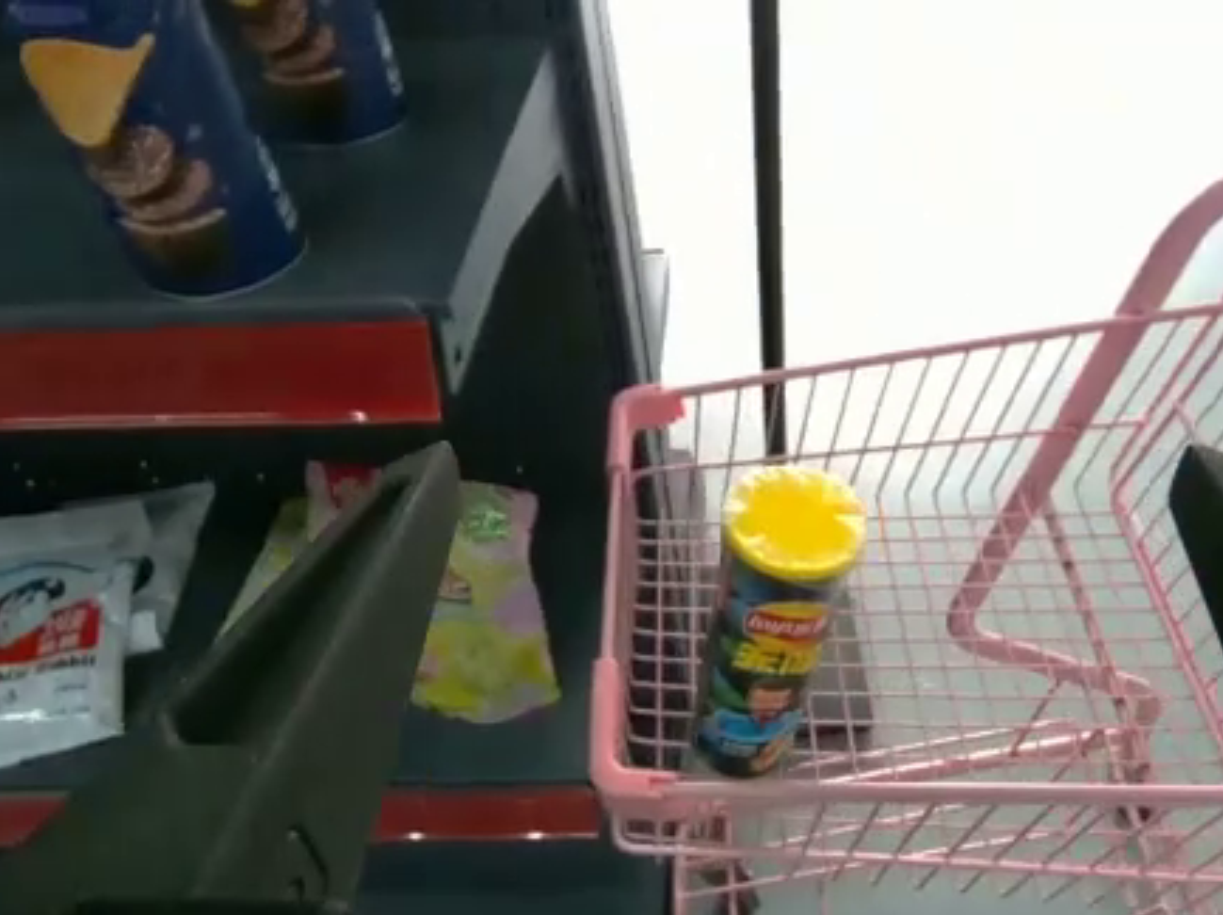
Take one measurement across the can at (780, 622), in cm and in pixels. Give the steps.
Actual span ~ 5.8 cm
Edge pixels: (714, 613), (826, 629)
Span in the image = sqrt((826 - 714)**2 + (629 - 613)**2) = 113 px
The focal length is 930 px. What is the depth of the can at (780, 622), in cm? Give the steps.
Distance = focal length * actual span / span in the image = 930 * 5.8 / 113 = 47.7 cm
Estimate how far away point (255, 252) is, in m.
0.38
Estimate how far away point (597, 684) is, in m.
0.49
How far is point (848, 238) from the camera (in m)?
2.26
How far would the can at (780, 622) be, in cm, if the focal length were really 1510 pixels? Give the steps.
Distance = focal length * actual span / span in the image = 1510 * 5.8 / 113 = 77.5 cm
